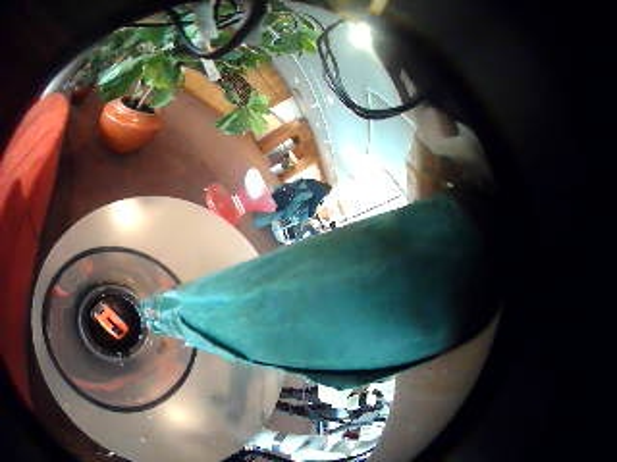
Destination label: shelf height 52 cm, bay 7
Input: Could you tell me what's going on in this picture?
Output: A fisheye view of a room shows a long teal shape reaching over a pale round surface with a dark-rimmed circular object on it, with a leafy potted plant in the background.
Input: camera to the round desk at pixel (213, 241) distance pls
Roughly is fine.
Output: roughly 0.5 m
Input: i need the depth for the surface at (224, 178)
Roughly is fine.
Output: roughly 2.3 m
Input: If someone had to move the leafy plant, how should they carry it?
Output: By its pot, keeping it upright
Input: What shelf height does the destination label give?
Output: 52 cm
Input: Depth-wise, the surface at (301, 222) or the surface at (143, 212): which comes first?
Output: the surface at (143, 212)
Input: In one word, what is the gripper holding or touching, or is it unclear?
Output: Unclear
